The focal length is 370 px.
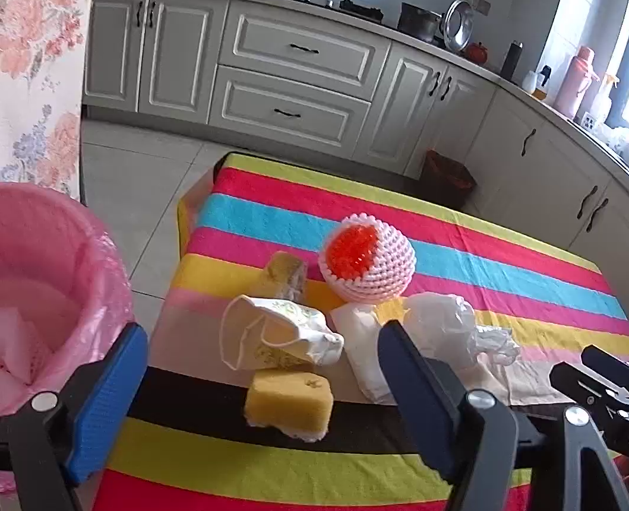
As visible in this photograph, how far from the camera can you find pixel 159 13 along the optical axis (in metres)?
1.275

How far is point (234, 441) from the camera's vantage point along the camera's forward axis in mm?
230

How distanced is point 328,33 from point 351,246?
144.8cm

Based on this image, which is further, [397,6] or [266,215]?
[397,6]

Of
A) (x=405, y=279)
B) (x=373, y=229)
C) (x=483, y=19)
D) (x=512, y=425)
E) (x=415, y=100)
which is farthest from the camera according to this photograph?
(x=483, y=19)

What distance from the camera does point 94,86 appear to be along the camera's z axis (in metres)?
1.478

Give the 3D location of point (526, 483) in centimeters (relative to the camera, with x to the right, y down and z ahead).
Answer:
(20.8, 21.4, 25.3)

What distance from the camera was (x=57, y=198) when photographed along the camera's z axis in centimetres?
23.5

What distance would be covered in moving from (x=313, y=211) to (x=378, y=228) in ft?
0.542

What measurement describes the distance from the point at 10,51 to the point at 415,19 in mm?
1631

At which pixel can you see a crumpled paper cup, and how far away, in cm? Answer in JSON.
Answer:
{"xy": [277, 333], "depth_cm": 21.5}

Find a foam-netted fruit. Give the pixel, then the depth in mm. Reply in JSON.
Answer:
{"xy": [366, 259], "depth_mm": 296}

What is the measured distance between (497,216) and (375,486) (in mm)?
1488

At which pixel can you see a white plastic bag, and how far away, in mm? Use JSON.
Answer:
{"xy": [455, 333], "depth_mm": 288}

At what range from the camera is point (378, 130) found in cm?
170.1

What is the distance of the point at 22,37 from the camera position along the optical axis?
267mm

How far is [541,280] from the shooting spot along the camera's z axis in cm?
51.3

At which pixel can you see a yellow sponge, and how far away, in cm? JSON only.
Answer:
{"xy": [289, 402], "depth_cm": 20.5}

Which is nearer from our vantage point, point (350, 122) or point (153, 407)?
point (153, 407)

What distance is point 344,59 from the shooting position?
1471 mm

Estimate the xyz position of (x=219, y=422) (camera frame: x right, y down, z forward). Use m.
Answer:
(-0.064, 0.121, 0.236)
